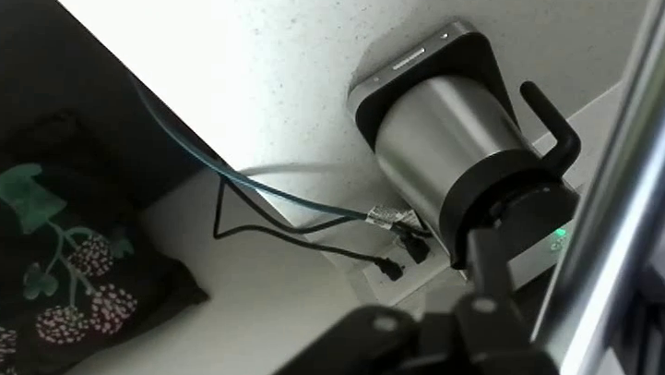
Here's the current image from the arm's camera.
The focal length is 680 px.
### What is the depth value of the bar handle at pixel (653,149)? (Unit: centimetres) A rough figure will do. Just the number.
11

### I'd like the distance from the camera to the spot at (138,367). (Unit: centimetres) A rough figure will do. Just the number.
108

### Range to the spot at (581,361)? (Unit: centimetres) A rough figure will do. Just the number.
14

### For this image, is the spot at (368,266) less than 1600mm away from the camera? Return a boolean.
true

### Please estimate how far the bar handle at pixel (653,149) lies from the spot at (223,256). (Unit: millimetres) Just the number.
1041

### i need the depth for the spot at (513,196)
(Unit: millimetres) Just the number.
610

